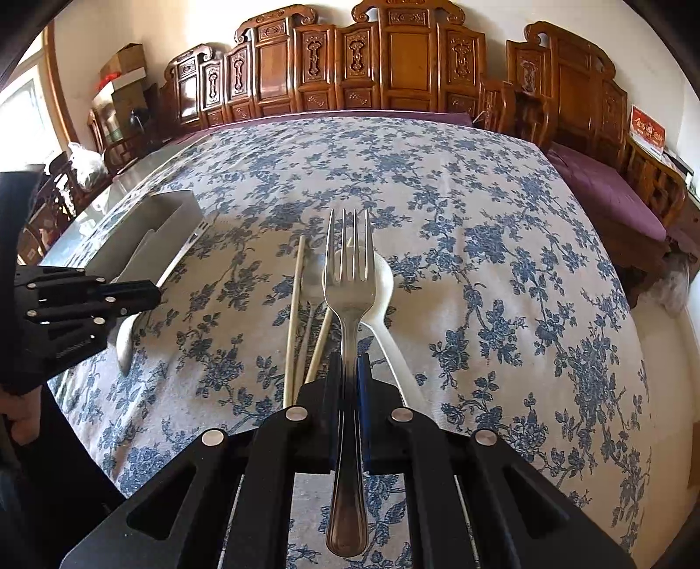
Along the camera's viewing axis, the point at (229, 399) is 175 mm out.
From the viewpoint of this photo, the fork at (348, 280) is 146 mm away.
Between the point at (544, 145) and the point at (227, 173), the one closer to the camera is the point at (227, 173).
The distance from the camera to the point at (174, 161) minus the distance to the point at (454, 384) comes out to 408 mm.
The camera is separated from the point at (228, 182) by 402 mm.
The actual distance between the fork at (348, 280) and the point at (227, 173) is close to 416 mm.
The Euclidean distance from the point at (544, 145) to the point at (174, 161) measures 1044 mm.
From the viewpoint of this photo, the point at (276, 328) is 211 mm away.
